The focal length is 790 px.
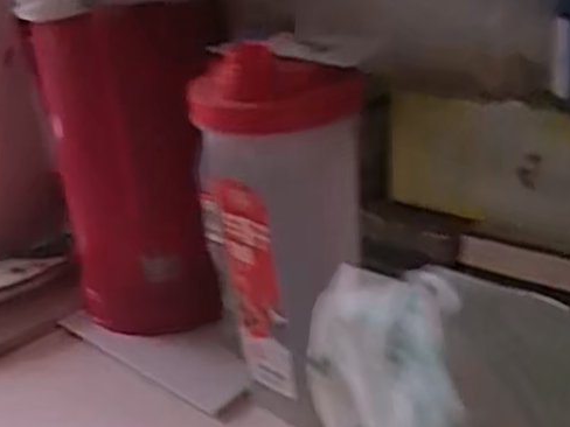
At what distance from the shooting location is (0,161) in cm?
112.7

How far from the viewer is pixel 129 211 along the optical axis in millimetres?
1202

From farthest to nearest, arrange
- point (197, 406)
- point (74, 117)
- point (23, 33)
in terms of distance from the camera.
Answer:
point (74, 117) > point (23, 33) > point (197, 406)

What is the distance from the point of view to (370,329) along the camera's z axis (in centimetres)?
27.1

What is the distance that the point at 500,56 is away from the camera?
48.4 centimetres

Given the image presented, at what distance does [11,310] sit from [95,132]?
358 mm

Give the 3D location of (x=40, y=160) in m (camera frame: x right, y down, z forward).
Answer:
(-0.348, -0.076, 1.124)

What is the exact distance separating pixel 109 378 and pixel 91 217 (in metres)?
0.624

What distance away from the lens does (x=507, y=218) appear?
49.3 centimetres

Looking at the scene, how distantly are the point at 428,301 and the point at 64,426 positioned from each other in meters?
0.495

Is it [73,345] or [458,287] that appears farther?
[73,345]

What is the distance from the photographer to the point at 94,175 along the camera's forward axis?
116.6 cm

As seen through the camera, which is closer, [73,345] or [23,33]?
[73,345]

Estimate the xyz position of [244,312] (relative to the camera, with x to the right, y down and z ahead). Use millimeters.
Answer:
(-30, 73, 583)

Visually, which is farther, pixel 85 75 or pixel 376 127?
pixel 85 75

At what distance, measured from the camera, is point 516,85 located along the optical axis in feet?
1.650

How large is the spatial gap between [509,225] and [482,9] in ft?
0.461

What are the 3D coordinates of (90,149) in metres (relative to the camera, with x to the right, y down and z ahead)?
(-0.273, -0.089, 1.108)

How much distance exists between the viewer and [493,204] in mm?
497

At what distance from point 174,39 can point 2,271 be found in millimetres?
329

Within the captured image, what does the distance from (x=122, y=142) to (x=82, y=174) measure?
0.500 feet

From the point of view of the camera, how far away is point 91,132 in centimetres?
106.0

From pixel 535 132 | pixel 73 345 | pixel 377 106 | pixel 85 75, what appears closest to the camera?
pixel 535 132
